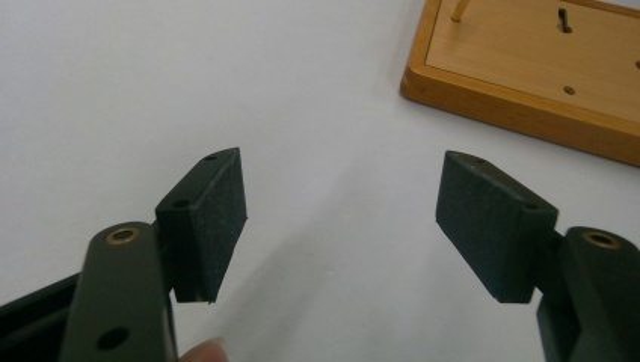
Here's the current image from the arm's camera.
* **camera range to the spot at pixel x=132, y=266 (centimeters):** 6.1
* **depth at the spot at pixel x=535, y=91 (centimeters):** 17.1
* **the spot at pixel x=577, y=151–the spot at pixel x=535, y=91 distance (centimeters):** 4.4
* **more distant: the spot at pixel x=349, y=248 or the spot at pixel x=577, y=151:** spot at pixel x=577, y=151
* **the spot at pixel x=305, y=144 observed depth (centimeters):** 17.3
* **est. distance the spot at pixel x=349, y=248 to the spot at pixel x=305, y=144 (centimeters):** 6.0
